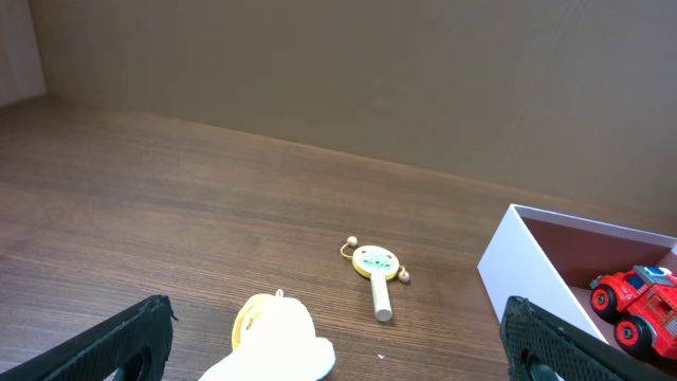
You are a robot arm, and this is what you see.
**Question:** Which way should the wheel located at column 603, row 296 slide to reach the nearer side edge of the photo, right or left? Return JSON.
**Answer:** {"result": "right"}

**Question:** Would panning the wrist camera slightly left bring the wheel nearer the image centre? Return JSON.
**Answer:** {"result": "no"}

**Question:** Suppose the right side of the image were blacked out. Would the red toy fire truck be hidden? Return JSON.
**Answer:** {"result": "yes"}

